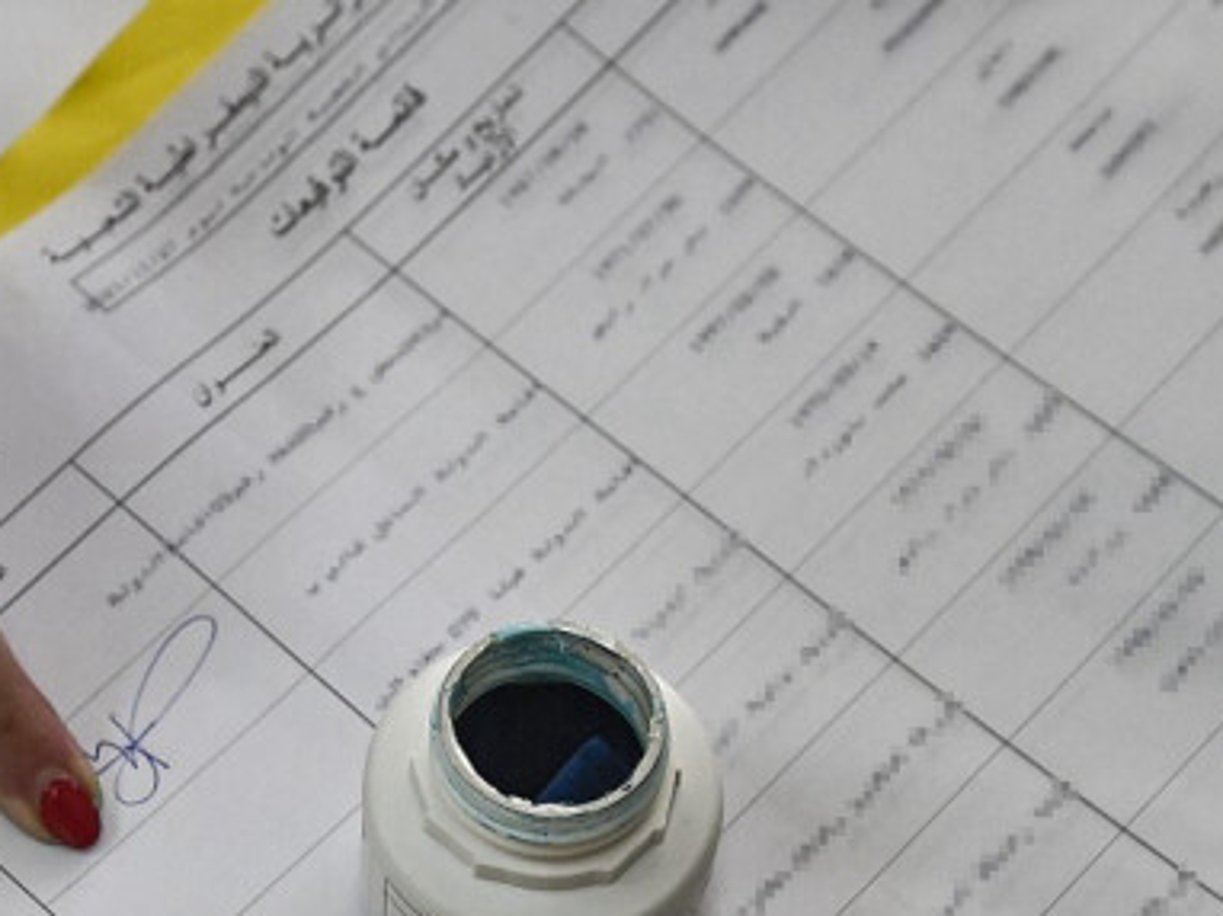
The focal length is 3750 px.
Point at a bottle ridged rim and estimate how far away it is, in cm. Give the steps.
Location: (552, 667)
Opposite edges: (494, 632), (609, 840)
Size in pixels = √((609 − 494)² + (840 − 632)²) = 238 px
Real size ≈ 3.7 cm
Depth = focal length × real size / size in pixels = 3750 × 3.7 / 238 = 58.3 cm
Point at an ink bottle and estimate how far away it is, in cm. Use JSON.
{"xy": [539, 831], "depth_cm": 57.9}
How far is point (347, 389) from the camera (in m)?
0.687
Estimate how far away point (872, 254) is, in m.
0.692
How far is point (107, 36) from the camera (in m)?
0.730
